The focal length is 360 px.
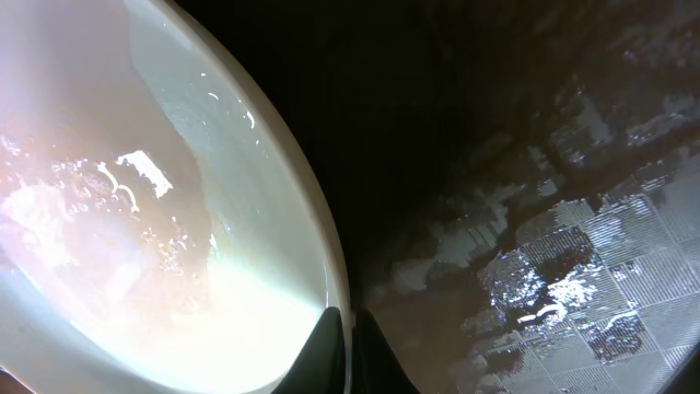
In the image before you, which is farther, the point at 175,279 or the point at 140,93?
the point at 175,279

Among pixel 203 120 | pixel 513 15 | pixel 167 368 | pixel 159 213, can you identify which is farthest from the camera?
pixel 167 368

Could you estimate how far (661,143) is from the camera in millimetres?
64

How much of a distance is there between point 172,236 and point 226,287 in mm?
24

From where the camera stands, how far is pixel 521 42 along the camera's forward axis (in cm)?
6.5

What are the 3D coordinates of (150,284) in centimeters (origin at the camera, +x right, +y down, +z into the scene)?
(-7.2, 3.2, 12.9)

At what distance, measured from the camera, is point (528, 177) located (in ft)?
0.241

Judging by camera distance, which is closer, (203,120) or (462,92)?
(462,92)

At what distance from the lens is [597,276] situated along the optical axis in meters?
0.077

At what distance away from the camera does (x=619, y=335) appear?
0.266 ft

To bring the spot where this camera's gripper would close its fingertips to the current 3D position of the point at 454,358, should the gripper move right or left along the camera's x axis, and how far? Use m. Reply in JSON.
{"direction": "right", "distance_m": 0.030}

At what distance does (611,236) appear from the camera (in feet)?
0.239

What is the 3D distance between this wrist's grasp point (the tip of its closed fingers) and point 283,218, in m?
0.033

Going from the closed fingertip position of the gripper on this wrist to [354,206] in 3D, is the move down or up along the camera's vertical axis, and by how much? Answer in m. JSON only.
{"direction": "up", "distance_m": 0.032}

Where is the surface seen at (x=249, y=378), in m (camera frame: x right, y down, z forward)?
(-0.036, 0.067, 0.131)

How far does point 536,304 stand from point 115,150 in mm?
125

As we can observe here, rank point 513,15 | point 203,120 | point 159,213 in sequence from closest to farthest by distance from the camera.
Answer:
1. point 513,15
2. point 203,120
3. point 159,213

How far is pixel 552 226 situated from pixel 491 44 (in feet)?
0.132

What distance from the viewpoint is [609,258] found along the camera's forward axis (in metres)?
0.075

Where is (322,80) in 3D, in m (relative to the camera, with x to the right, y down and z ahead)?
(-0.006, -0.026, 0.080)

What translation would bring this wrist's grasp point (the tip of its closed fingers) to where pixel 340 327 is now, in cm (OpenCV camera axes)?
(-0.1, -0.5, -1.4)

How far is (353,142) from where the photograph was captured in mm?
83

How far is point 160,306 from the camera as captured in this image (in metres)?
0.133

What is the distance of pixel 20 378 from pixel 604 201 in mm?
231

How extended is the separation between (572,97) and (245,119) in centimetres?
7.0

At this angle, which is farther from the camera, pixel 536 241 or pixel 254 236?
pixel 254 236

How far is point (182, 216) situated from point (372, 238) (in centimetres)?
6.1
